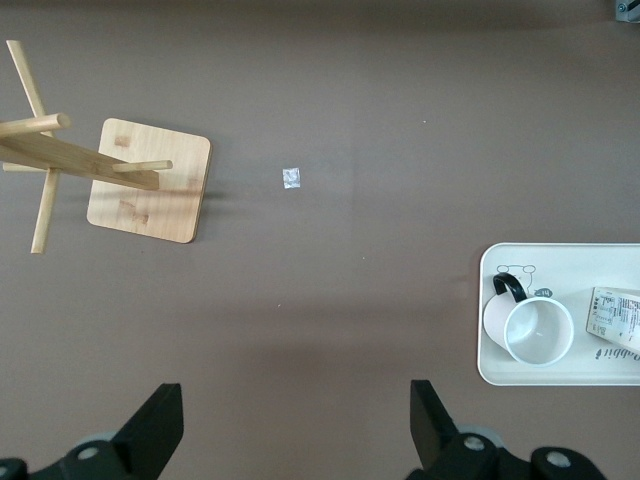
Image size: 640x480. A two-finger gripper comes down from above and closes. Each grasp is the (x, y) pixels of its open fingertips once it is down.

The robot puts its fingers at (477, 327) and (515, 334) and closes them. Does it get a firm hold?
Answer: Yes

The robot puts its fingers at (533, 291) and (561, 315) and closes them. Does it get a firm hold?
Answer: No

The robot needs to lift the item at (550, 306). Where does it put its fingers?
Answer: [[535, 317], [560, 289]]

